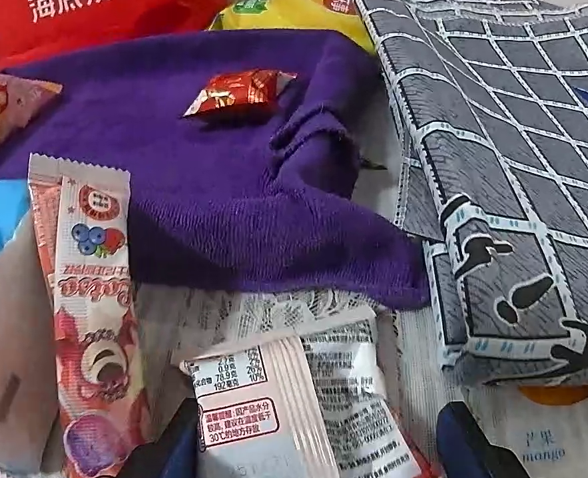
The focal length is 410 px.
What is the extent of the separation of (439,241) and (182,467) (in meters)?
0.116

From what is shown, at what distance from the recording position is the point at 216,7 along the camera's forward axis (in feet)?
1.061

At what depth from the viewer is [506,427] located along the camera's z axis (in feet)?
0.353

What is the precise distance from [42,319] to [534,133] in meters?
0.229

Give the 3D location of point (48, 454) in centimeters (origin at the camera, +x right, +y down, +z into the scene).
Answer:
(-8.5, 6.8, 10.6)

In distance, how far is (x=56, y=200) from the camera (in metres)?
0.110

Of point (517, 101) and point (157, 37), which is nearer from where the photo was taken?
point (517, 101)

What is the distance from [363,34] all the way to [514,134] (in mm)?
167

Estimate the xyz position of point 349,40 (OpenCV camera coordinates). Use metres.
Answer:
(0.035, -0.136, 0.255)

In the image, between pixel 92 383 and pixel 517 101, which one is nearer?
pixel 92 383

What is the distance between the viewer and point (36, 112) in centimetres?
27.4

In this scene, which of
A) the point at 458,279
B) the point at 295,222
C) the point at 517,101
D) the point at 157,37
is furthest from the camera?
the point at 157,37

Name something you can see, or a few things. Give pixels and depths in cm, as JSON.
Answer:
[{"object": "long pink stick snack", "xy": [93, 307], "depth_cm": 10.1}, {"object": "small red candy", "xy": [240, 93], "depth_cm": 22.1}]

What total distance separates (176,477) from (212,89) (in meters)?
0.204

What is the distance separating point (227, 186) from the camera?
0.185m

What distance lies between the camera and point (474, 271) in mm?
104

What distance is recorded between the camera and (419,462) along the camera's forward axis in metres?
0.097

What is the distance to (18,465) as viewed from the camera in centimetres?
9.2
